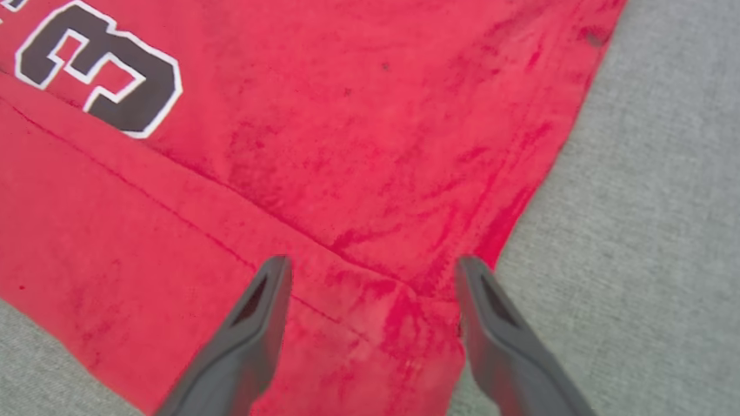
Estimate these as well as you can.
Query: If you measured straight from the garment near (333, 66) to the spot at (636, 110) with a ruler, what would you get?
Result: 4.9 inches
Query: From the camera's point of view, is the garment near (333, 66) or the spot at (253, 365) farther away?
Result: The garment near (333, 66)
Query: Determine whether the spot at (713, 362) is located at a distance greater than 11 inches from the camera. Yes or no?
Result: No
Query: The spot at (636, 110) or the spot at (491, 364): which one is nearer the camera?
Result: The spot at (491, 364)
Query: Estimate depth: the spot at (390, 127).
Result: 6.6 inches
